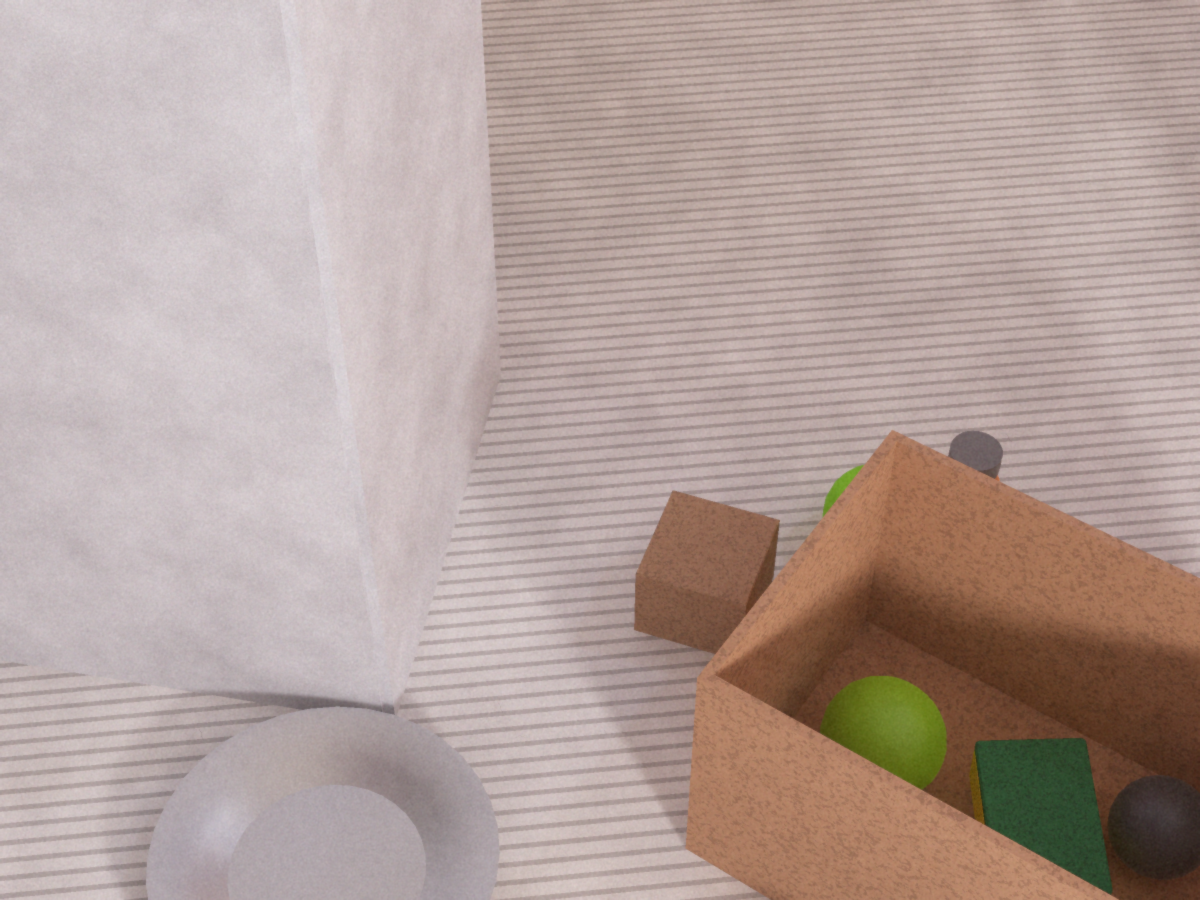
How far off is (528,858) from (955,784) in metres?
0.25

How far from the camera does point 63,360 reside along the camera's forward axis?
96.7 centimetres

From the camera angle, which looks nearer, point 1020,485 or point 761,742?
point 761,742

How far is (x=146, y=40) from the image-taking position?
80.2cm

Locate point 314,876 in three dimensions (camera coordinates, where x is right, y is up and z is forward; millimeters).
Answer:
(-158, -237, 1094)

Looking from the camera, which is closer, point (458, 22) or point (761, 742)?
point (761, 742)

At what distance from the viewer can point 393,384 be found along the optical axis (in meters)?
1.04

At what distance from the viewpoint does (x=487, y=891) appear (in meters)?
1.07

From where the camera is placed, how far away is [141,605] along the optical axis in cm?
111.9

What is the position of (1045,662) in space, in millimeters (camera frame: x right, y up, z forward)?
(256, -122, 1133)

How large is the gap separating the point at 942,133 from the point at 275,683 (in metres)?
0.69

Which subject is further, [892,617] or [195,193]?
[892,617]

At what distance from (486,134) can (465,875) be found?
0.43 meters

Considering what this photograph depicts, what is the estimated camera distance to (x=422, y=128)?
102.0cm

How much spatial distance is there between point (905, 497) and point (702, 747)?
195 millimetres

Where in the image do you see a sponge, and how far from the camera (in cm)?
(1043, 801), 107.5 cm

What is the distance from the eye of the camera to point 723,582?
1.16 metres

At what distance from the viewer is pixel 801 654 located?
111.4cm
